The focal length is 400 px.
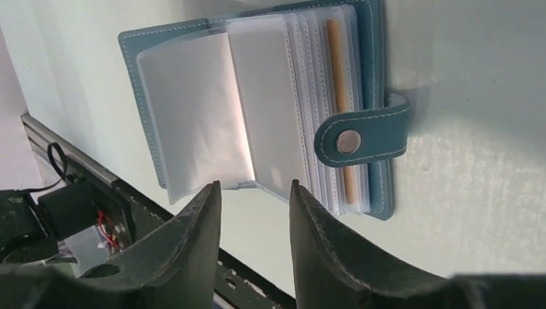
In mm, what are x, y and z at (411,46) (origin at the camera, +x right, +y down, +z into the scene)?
(54, -42, 157)

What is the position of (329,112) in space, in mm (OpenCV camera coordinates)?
(24, -18, 173)

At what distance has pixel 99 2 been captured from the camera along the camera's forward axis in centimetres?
33.0

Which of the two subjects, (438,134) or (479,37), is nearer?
(479,37)

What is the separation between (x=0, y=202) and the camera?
43.9 centimetres

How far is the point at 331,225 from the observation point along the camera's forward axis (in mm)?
101

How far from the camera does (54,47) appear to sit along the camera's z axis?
45.2cm

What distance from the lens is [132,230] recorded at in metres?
0.466

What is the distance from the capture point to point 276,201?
0.257 m

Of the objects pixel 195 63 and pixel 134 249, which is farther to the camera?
pixel 195 63

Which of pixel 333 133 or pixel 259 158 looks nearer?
pixel 333 133

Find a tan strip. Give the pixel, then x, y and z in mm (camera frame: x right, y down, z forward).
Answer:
[335,64], at (26, -38, 167)

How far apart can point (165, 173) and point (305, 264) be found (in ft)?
0.481

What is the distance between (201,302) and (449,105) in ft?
0.386

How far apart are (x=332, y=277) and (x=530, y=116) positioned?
4.27 inches

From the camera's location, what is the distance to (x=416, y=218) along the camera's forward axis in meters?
0.185

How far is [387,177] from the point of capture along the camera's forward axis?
0.184 meters

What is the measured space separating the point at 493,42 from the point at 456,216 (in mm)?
73
